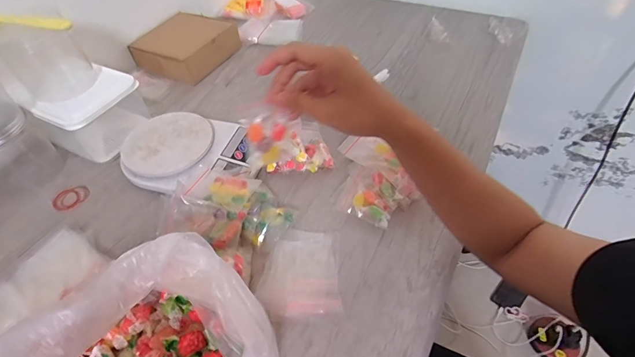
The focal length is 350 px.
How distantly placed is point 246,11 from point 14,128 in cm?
55.3

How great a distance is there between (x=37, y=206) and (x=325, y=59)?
0.501 metres

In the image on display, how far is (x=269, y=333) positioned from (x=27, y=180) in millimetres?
489

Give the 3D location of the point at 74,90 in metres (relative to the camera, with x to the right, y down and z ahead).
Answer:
(-0.390, -0.142, 0.556)

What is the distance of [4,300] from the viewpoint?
0.394m

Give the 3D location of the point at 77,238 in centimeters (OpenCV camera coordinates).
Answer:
(-30.6, 7.6, 44.3)

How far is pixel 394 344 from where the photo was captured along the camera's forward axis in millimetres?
356

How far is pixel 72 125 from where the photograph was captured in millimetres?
493

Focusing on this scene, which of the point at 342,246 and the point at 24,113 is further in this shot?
the point at 24,113

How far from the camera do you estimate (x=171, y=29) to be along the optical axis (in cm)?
73.2

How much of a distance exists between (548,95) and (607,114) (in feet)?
0.437

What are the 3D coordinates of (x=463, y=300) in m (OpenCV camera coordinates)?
(0.469, 0.391, 1.132)

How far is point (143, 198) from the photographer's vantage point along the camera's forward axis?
1.645 ft

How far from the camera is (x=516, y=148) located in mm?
1042

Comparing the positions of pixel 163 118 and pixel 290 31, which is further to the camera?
pixel 290 31

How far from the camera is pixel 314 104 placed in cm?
28.6

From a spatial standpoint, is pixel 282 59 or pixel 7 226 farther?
pixel 7 226

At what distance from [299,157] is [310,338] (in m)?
0.231

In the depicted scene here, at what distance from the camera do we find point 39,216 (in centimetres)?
50.1

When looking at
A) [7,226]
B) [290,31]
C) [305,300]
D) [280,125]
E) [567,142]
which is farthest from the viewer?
[567,142]

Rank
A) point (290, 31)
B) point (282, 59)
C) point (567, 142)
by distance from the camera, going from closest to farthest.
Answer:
point (282, 59), point (290, 31), point (567, 142)

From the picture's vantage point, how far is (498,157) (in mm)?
1096

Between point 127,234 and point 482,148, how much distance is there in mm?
543
